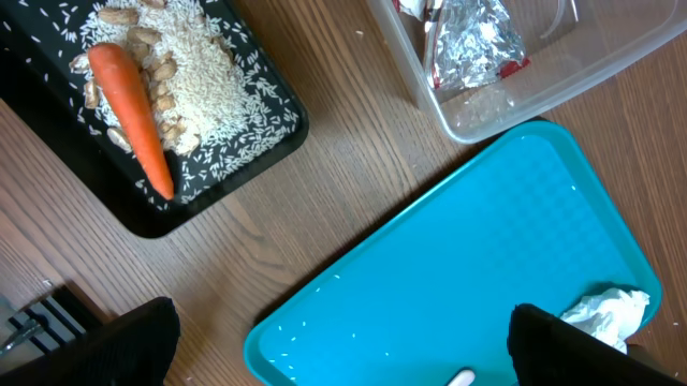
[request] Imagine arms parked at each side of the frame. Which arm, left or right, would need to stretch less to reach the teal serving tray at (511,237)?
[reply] right
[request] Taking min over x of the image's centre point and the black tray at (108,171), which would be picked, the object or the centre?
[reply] the object
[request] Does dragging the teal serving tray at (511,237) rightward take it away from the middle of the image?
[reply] yes
